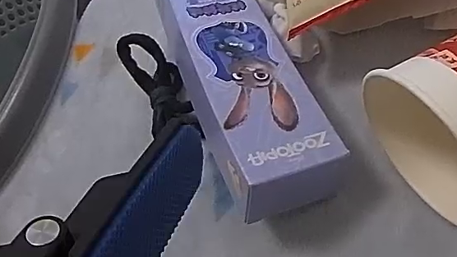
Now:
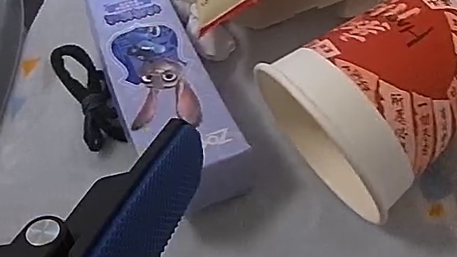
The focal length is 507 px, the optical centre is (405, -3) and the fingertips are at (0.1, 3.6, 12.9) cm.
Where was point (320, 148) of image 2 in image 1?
[422, 155]
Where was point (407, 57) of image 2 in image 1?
out of view
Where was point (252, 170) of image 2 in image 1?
[341, 174]
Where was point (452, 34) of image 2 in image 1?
out of view
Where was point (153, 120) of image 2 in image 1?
[246, 119]
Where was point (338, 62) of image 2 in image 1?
out of view
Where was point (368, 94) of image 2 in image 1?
out of view
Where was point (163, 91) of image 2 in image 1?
[255, 90]
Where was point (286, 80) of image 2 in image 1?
[413, 86]
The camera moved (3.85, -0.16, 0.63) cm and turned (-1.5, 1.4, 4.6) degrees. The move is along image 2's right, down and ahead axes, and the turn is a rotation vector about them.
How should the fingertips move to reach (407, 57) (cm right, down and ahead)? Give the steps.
In image 1: out of view, so can't triangulate
Estimated depth ≈ 16.7 cm
Right of the camera = (x - centre x) × depth / focal length = (407 - 405) × 16.7 / 507 = 0.1 cm
Down from the camera = (y - centre y) × depth / focal length = (57 - (-3)) × 16.7 / 507 = 2.0 cm
Offset = (right, down, depth) - fingertips = (0.1, 2.0, 16.7) - (0.1, 3.6, 12.9) = (0.0, -1.6, 3.8) cm
Would the fingertips close on that exact spot? no
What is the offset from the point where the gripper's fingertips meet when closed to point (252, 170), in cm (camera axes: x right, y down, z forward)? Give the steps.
In image 1: (341, 174)
Lens distortion: too large to triangulate
Estimated depth ≈ 19.3 cm
Right of the camera ≈ -6.3 cm
Down from the camera ≈ 7.1 cm
Offset = (right, down, depth) - fingertips = (-6.3, 7.1, 19.3) - (0.1, 3.6, 12.9) = (-6.4, 3.5, 6.4) cm
Would the fingertips close on that exact spot? no
